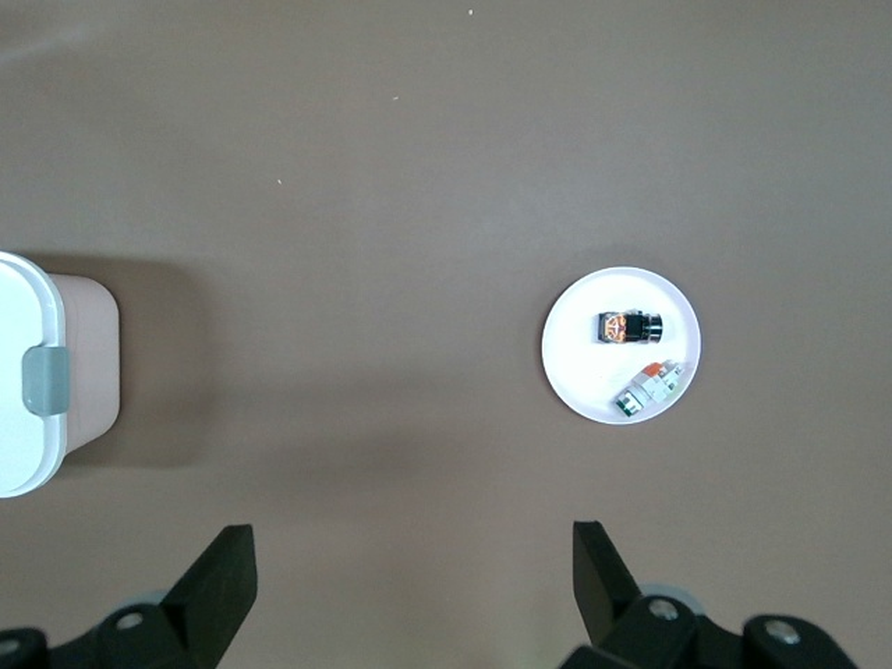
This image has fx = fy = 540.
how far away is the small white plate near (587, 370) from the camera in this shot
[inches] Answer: 25.4 in
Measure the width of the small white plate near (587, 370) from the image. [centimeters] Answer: 18.6 cm
